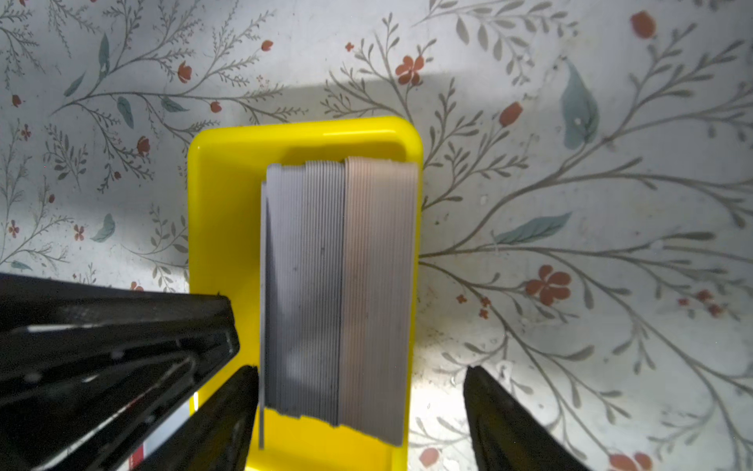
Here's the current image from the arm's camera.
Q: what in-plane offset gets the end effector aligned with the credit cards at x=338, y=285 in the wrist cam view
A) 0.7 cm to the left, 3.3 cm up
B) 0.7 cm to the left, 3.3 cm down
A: A
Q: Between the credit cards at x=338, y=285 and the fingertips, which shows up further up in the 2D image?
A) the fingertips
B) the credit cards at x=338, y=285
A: B
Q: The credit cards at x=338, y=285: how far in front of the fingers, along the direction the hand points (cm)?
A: 0.8 cm.
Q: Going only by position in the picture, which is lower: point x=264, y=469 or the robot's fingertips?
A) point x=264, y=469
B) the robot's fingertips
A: A
